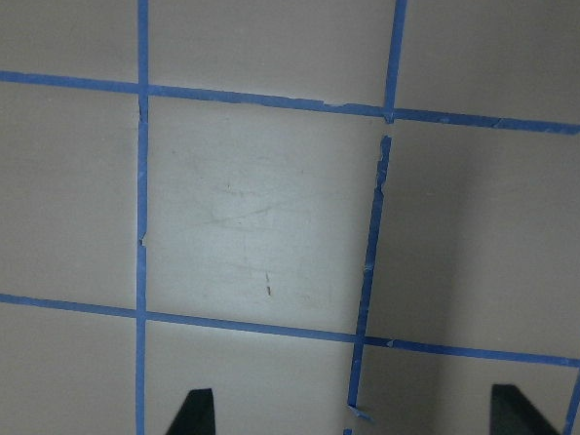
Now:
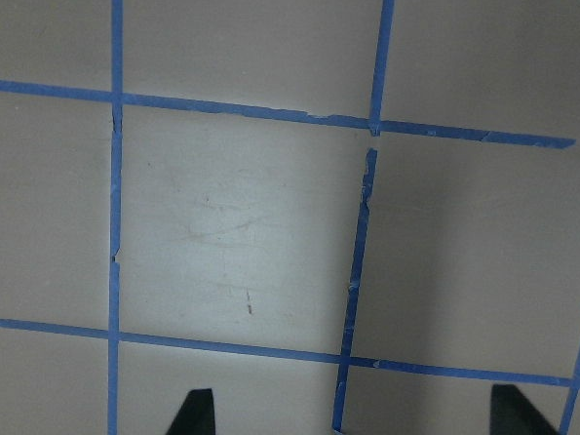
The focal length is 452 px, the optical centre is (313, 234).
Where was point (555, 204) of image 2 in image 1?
[565, 189]
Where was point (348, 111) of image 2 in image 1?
[363, 100]
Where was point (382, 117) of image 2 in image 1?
[396, 105]
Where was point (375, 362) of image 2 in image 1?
[389, 341]
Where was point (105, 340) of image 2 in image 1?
[133, 319]
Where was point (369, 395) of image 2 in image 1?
[383, 373]
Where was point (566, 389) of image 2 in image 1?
[576, 370]
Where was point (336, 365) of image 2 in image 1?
[351, 344]
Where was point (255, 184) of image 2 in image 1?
[274, 171]
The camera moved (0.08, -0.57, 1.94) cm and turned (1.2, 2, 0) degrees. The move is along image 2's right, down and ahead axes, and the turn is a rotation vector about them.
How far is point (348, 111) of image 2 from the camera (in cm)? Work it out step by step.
Same point in image 1: (363, 100)
Lens distortion: small
With the camera's turn undone = (363, 100) rotated by (-1.2, -2, 0) degrees = (347, 111)
Parallax in x = 347 - 348 = -1 px, too small to triangulate
Estimated depth ≈ 41.5 cm
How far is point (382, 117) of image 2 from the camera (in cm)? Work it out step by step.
Same point in image 1: (396, 105)
Lens distortion: small
With the camera's turn undone = (396, 105) rotated by (-1.2, -2, 0) degrees = (379, 116)
Parallax in x = 379 - 382 = -3 px, too small to triangulate
Estimated depth ≈ 41.5 cm
